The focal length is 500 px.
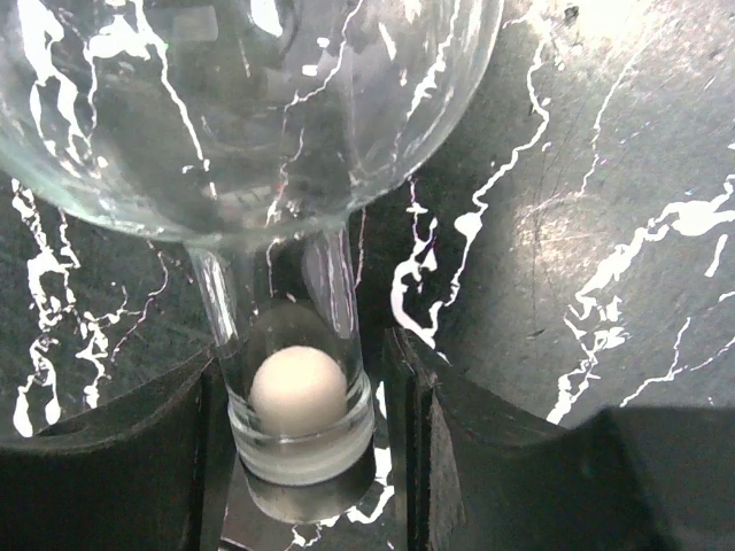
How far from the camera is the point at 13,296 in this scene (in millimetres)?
183

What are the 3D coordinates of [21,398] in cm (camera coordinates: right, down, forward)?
(-15.0, 5.3, 20.6)

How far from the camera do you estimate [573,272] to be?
142 millimetres

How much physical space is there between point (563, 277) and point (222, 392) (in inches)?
3.82

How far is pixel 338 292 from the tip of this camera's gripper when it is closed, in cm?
3.4

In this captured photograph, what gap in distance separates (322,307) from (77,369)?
13.4 cm

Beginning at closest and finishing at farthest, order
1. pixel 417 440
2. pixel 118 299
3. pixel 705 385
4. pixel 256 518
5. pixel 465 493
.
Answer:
pixel 465 493 < pixel 417 440 < pixel 705 385 < pixel 118 299 < pixel 256 518

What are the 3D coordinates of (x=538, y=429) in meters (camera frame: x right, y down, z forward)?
(0.025, 0.023, 0.074)

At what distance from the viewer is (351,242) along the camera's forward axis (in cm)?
14.9

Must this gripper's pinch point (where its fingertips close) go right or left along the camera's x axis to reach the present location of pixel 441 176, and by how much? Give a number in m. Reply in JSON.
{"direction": "right", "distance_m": 0.035}

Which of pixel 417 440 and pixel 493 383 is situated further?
pixel 493 383

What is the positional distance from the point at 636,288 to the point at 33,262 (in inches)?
7.81

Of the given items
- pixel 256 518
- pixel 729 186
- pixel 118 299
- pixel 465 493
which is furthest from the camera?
pixel 256 518

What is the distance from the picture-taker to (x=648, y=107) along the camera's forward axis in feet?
0.40

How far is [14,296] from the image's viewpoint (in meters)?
0.18

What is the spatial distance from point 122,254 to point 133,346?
1.48 inches

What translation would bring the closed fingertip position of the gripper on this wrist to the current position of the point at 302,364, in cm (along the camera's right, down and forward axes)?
(0.0, 0.1, -3.7)

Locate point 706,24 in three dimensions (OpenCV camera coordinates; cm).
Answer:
(7.5, -5.5, 11.3)

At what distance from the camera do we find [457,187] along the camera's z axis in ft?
0.45

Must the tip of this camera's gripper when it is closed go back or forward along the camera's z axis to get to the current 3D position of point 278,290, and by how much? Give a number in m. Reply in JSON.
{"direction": "back", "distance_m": 0.039}

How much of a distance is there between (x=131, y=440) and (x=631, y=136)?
0.13 meters

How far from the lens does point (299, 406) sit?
11.0cm

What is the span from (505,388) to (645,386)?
40 millimetres

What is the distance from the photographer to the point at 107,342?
0.18 m

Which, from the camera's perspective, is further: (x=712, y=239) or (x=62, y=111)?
(x=712, y=239)

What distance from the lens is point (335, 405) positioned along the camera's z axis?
0.11 meters

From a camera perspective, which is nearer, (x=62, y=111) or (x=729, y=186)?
(x=62, y=111)
